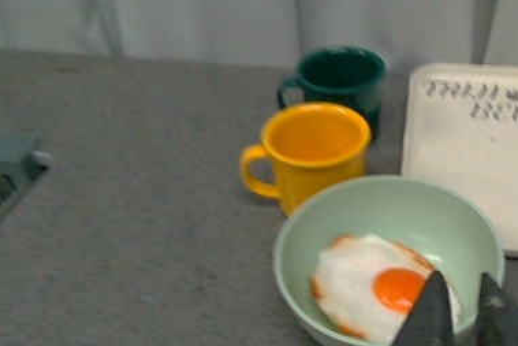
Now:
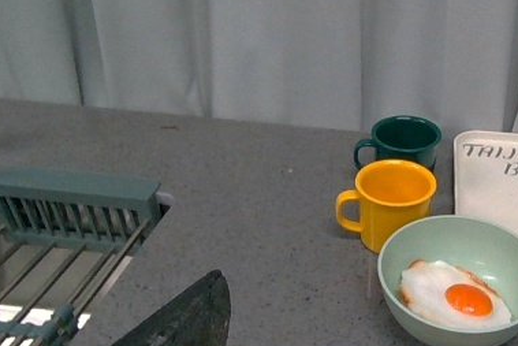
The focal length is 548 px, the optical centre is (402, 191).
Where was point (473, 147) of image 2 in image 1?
[434, 83]
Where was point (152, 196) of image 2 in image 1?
[27, 156]
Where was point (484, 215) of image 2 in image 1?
[438, 172]
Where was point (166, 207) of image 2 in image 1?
[45, 169]
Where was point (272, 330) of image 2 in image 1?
[145, 335]
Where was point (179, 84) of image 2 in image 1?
[76, 15]
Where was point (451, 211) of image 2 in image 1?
[397, 167]
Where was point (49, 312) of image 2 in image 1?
out of view
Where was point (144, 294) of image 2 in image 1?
out of view
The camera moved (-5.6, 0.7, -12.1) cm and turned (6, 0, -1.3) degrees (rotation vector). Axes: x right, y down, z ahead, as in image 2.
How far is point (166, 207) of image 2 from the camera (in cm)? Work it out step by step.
Same point in image 1: (45, 169)
Lens distortion: small
Corrected for the turn = (45, 169) rotated by (-6, 0, 1.3) degrees = (45, 218)
Disparity in x = 45 − 166 = -121 px
Pixels from centre = 45 − 402 = -357 px
Depth = (focal length × move right − pixels from centre × move ahead) ÷ disparity = (548 × (-5.6) − (-357) × (-12.1)) ÷ (-121) = (-3068.8 − 4319.7) ÷ (-121) = -7388.5 ÷ (-121) = 61.1 cm
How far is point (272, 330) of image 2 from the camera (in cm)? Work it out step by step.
Same point in image 1: (145, 335)
Lens distortion: small
Corrected for the turn = (145, 335) rotated by (-6, 0, 1.3) degrees = (132, 392)
Disparity in x = 132 − 272 = -140 px
Pixels from centre = 132 − 402 = -270 px
Depth = (focal length × move right − pixels from centre × move ahead) ÷ disparity = (548 × (-5.6) − (-270) × (-12.1)) ÷ (-140) = (-3068.8 − 3267) ÷ (-140) = -6335.8 ÷ (-140) = 45.3 cm
